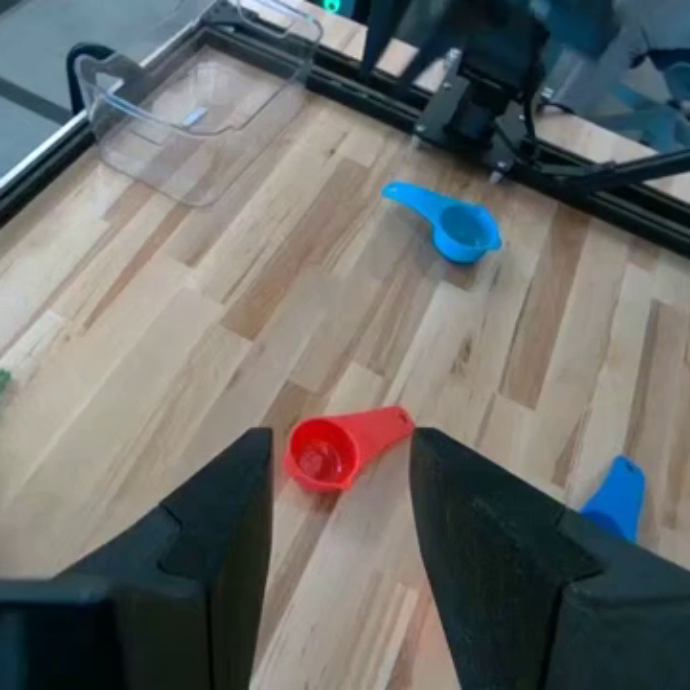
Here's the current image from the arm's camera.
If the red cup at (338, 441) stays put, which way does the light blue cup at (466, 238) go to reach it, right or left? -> Left
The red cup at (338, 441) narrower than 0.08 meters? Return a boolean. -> True
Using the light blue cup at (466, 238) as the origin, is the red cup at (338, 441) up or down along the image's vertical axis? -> Down
